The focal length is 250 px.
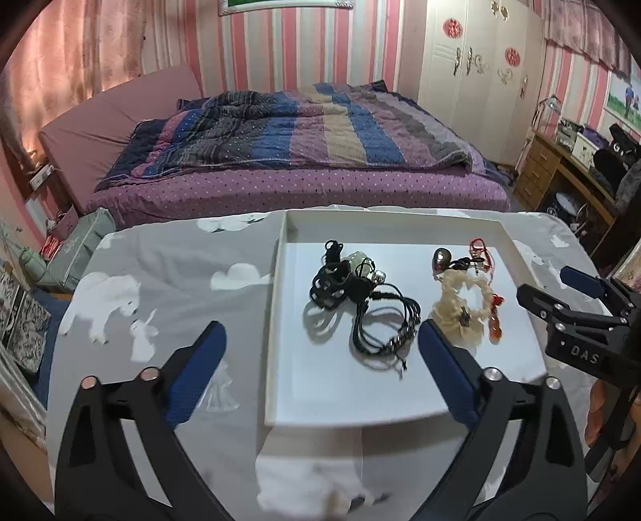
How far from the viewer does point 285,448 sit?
15.8 centimetres

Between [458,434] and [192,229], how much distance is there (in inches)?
16.10

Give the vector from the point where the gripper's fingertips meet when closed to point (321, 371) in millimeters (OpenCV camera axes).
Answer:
(2, 70, 76)

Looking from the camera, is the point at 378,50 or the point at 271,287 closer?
the point at 271,287

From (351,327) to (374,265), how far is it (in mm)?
73

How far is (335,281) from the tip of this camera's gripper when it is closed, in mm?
106

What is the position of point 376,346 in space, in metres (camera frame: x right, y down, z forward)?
(0.053, 0.085, 0.218)

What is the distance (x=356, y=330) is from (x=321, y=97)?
1957 millimetres

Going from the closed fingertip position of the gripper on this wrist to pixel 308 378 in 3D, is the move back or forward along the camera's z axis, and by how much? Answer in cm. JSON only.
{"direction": "forward", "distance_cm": 7.1}

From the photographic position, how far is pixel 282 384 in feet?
0.645

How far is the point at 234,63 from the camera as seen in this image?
1.916 meters

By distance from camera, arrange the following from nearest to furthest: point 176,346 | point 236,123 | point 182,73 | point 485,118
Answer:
point 176,346
point 236,123
point 182,73
point 485,118

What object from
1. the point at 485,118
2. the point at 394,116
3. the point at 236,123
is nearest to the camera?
the point at 236,123

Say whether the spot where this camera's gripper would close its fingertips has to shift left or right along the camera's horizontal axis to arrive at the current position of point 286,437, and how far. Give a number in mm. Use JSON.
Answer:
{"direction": "left", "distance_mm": 28}

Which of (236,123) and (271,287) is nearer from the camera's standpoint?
(271,287)

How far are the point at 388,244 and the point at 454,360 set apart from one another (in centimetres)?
24.6

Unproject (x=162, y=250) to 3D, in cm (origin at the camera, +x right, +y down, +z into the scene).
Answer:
(-21.8, -0.7, 29.3)

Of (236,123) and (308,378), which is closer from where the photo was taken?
(308,378)

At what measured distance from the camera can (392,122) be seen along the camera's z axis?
1.283m

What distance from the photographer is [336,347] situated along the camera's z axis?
8.76 inches

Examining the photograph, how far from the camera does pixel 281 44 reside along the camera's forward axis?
1821mm

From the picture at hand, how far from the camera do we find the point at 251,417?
17.4 cm

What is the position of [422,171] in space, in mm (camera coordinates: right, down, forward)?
(444, -364, 966)

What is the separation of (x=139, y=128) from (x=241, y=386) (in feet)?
5.474

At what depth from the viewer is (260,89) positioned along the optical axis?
2189 millimetres

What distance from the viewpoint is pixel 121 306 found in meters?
0.233

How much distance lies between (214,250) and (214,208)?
2.420 feet
